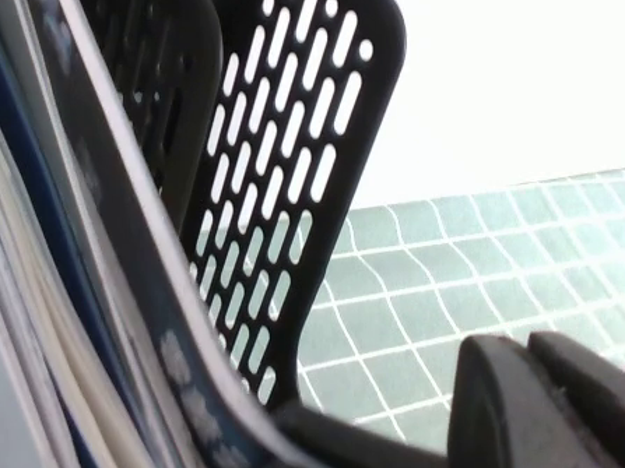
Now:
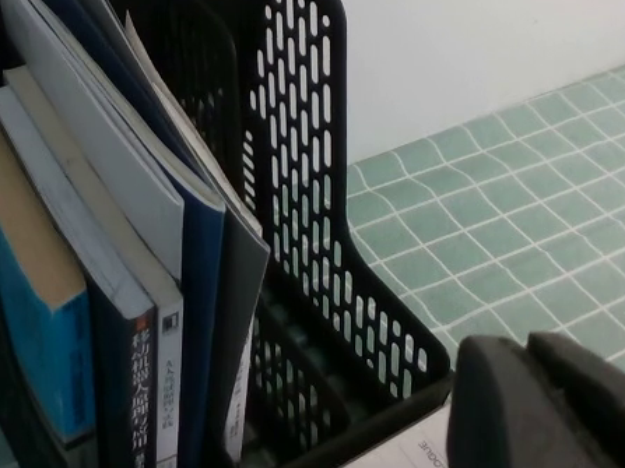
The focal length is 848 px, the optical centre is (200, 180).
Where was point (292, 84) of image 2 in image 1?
[274, 124]
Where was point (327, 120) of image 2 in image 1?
[315, 198]
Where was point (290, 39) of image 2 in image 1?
[292, 56]
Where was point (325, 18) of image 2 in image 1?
[365, 45]
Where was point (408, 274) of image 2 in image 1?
[334, 396]
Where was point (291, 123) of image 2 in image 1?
[252, 178]
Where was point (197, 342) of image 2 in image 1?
out of view
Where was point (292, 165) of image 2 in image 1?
[235, 237]
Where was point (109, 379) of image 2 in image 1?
out of view
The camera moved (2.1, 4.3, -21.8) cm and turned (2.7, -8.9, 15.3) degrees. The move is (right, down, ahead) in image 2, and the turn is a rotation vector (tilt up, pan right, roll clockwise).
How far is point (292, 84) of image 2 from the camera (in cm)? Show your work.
In image 1: (274, 124)
Lens distortion: small
With the camera's turn undone = (274, 124) rotated by (-2.7, 8.9, -15.3) degrees = (395, 127)
Shift in x = 395 - 292 = 103 px
Pixels from centre = 395 - 200 = 195 px
Depth = (focal length * move right - pixels from centre * move ahead) / shift = (848 * 2.1 - 195 * (-21.8)) / 103 = (1780.8 - (-4251)) / 103 = 6031.8 / 103 = 58.6 cm
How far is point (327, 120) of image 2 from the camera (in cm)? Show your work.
In image 1: (315, 198)
Lens distortion: small
With the camera's turn undone = (315, 198) rotated by (-2.7, 8.9, -15.3) degrees = (458, 189)
Shift in x = 458 - 327 = 131 px
Pixels from centre = 458 - 200 = 258 px
Depth = (focal length * move right - pixels from centre * move ahead) / shift = (848 * 2.1 - 258 * (-21.8)) / 131 = (1780.8 - (-5624.4)) / 131 = 7405.2 / 131 = 56.5 cm
